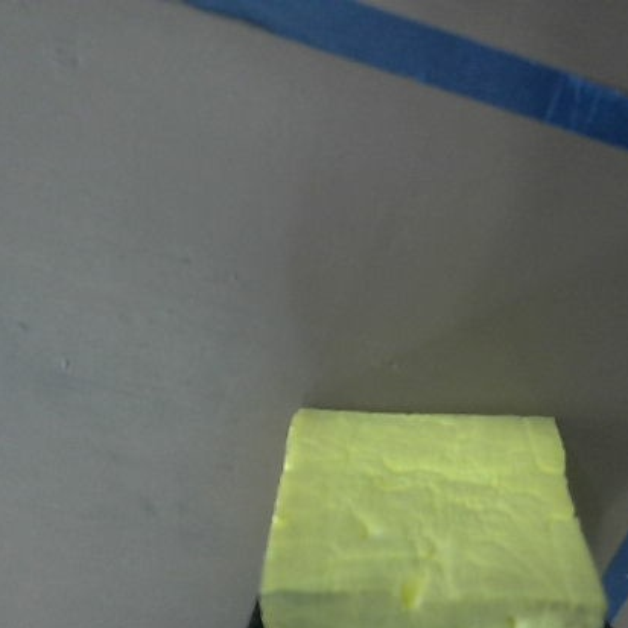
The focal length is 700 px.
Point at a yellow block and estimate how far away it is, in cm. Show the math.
Location: (435, 601)
Endpoints: (265, 569), (593, 569)
Size in the image = 593 - 265 = 328 px
Actual size ≈ 5.8 cm
Distance from the camera = focal length × actual size / size in the image = 700 × 5.8 / 328 = 12.4 cm
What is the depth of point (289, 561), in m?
0.12
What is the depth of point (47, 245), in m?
0.15
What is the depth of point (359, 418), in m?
0.16
